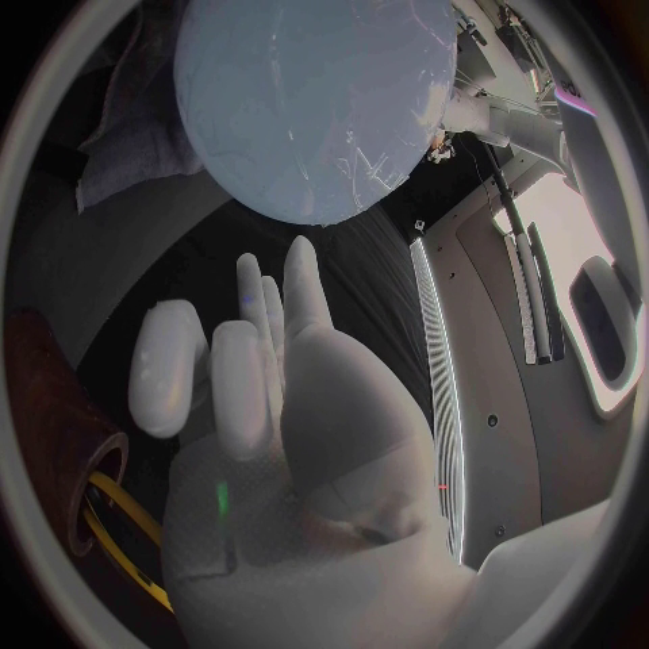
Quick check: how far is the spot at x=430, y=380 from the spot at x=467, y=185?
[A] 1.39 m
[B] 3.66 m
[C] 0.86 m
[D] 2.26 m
[D] 2.26 m

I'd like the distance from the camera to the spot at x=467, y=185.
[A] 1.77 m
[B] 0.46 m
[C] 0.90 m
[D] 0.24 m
[A] 1.77 m

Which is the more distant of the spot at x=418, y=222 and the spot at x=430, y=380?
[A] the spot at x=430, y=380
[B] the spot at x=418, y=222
[B] the spot at x=418, y=222

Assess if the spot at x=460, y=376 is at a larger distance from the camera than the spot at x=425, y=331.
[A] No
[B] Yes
[A] No

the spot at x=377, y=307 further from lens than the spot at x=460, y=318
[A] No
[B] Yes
[A] No

